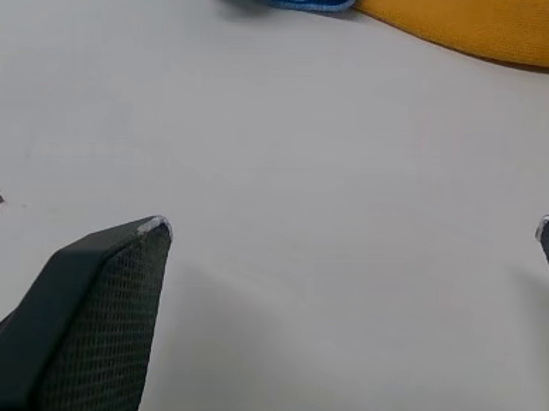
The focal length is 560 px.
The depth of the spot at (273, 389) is 105 mm.
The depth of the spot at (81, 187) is 137 mm.
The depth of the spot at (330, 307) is 116 mm.
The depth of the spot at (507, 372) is 105 mm.
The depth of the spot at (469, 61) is 163 mm.
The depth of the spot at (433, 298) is 116 mm.
